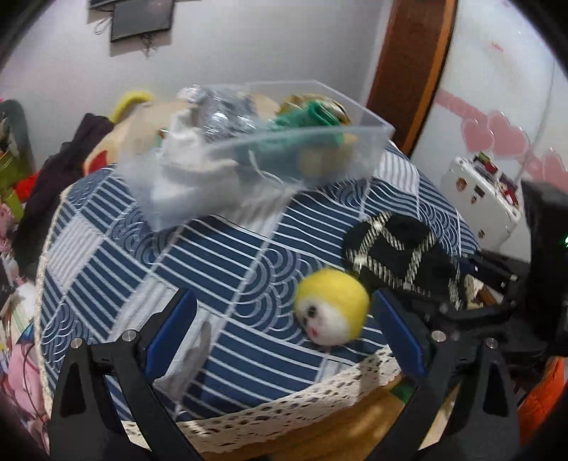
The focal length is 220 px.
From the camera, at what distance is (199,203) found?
0.569ft

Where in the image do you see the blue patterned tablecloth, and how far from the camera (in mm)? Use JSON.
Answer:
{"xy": [227, 270], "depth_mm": 163}

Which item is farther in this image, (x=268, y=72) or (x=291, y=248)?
(x=268, y=72)

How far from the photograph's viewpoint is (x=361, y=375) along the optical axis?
4.51 inches

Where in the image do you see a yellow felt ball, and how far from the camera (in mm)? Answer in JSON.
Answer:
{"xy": [332, 307], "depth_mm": 109}

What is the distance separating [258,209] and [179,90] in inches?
57.75

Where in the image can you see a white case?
(486, 199)

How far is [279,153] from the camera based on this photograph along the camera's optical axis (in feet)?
0.55

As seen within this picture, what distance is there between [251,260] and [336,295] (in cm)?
8.0

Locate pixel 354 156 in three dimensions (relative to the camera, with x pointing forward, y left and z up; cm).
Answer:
(21.0, -7.2, 7.5)

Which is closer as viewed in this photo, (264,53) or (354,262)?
(354,262)

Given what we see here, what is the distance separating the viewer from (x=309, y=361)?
4.84 inches

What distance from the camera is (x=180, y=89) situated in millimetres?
1124

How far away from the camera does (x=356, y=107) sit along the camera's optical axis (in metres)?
0.22

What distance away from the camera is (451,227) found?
22.4 cm

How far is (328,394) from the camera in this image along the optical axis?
0.350 feet

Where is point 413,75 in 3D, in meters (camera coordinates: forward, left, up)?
(1.323, -1.140, 1.367)

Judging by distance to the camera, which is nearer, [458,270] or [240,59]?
[458,270]

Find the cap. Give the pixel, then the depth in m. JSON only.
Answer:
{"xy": [398, 255], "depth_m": 0.158}

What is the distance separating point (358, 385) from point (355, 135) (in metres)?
0.20

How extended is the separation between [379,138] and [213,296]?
213mm
